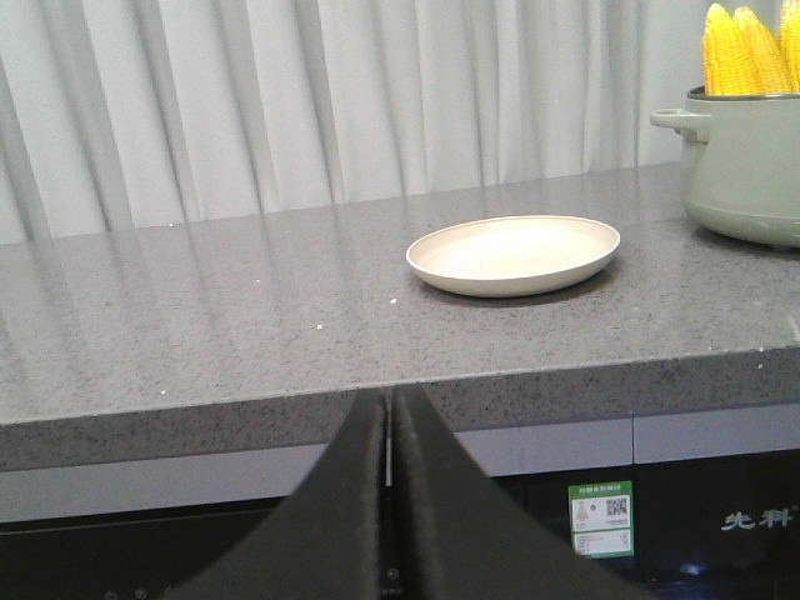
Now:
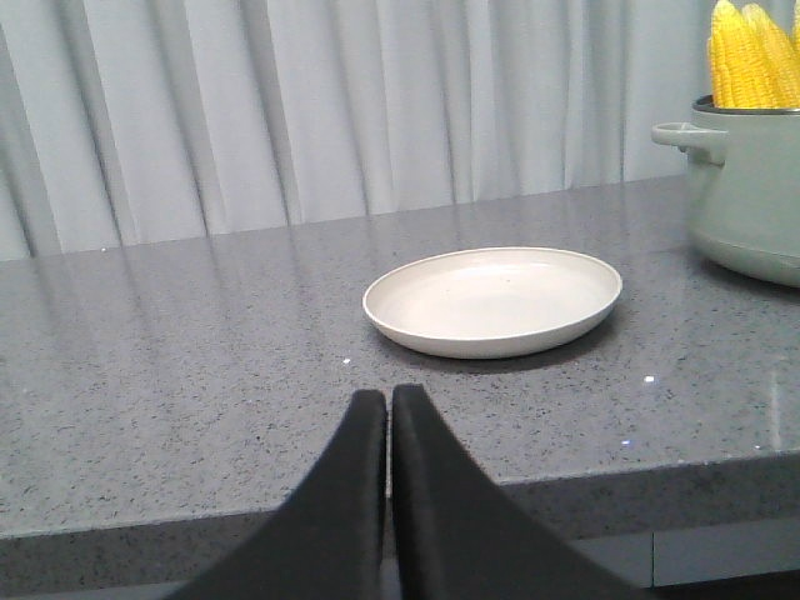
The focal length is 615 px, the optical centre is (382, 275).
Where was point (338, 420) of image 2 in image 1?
[389, 338]
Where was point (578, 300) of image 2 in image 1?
[584, 256]
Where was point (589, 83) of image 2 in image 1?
[606, 76]
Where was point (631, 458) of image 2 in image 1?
[614, 356]
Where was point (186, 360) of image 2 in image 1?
[262, 303]
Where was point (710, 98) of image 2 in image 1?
[703, 88]
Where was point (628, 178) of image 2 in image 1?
[640, 163]
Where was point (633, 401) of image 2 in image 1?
[620, 323]
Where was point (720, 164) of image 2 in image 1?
[705, 142]
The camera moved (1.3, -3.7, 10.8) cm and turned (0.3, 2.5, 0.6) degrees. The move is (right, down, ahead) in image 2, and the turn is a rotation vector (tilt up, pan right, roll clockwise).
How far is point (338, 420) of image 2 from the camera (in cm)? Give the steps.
Same point in image 1: (389, 338)
Lens distortion: small
With the camera's turn undone = (389, 338) rotated by (-0.3, -2.5, -0.6) degrees = (363, 341)
Parallax in y = 341 − 420 = -79 px
Pixels from centre = 341 − 275 = 66 px
Depth = (focal length × move down − pixels from centre × move ahead) ÷ parallax = (615 × (-3.7) − 66 × 10.8) ÷ (-79) = (-2275.5 − 712.8) ÷ (-79) = -2988.3 ÷ (-79) = 37.8 cm
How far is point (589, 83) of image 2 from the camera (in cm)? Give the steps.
Same point in image 1: (606, 76)
Lens distortion: small
With the camera's turn undone = (606, 76) rotated by (-0.3, -2.5, -0.6) degrees = (574, 80)
Parallax in x = 574 − 589 = -15 px
Pixels from centre = 574 − 382 = 192 px
Depth = (focal length × move right − pixels from centre × move ahead) ÷ parallax = (615 × 1.3 − 192 × 10.8) ÷ (-15) = (799.5 − 2073.6) ÷ (-15) = -1274.1 ÷ (-15) = 84.9 cm
